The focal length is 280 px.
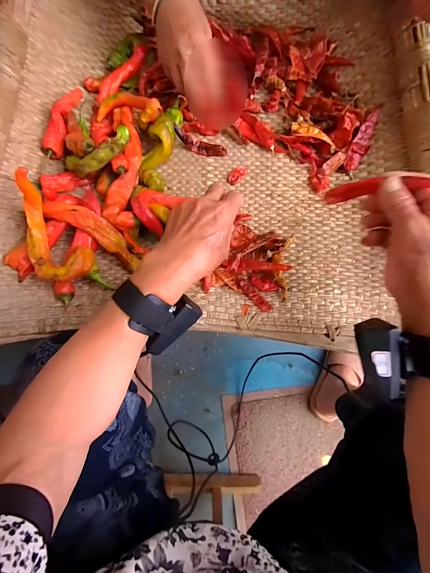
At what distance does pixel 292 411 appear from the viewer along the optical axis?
69.1cm

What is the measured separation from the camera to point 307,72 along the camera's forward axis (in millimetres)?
466

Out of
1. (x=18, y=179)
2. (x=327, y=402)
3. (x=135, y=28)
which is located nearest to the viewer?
(x=18, y=179)

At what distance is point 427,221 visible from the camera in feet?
0.751

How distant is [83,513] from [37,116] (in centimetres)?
49.8

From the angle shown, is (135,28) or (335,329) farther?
(135,28)

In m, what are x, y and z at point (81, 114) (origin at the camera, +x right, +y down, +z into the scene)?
(-0.205, -0.263, 0.431)

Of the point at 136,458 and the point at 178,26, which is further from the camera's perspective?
the point at 178,26

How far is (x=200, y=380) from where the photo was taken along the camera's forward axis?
0.723 meters

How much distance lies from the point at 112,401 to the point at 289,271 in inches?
10.91

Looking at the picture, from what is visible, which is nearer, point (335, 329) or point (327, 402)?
point (335, 329)

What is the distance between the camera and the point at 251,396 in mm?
709

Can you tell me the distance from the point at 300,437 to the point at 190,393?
296 millimetres

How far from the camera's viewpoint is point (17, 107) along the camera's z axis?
1.230 ft

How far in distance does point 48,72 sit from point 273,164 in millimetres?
354

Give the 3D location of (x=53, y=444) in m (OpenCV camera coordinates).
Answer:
(-0.127, 0.125, 0.214)

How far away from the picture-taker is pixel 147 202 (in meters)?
0.364

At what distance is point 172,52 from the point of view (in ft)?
1.231

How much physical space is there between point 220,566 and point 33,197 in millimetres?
440

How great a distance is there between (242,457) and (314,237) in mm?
558

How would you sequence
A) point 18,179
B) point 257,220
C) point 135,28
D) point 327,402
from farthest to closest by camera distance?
1. point 327,402
2. point 135,28
3. point 257,220
4. point 18,179

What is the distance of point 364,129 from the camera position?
16.58 inches

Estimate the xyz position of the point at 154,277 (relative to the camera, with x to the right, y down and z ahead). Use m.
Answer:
(-0.055, -0.007, 0.250)
